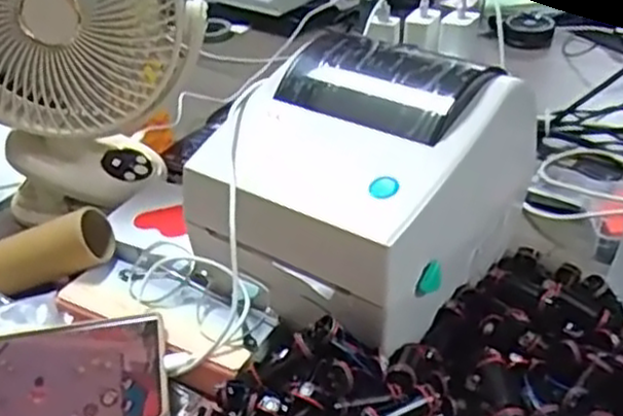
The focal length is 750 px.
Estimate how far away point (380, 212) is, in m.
0.455
